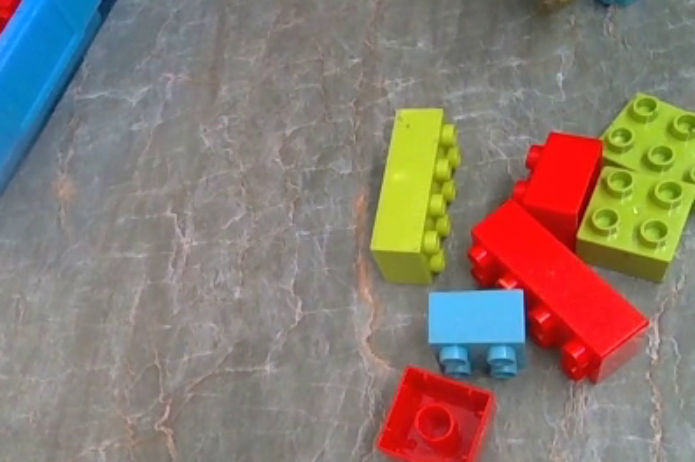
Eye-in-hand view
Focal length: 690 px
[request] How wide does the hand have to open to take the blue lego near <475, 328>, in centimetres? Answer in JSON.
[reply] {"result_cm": 3.1}
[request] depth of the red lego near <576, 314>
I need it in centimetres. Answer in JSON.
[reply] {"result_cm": 22.4}
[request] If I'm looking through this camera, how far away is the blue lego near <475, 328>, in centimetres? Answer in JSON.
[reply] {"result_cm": 23.4}
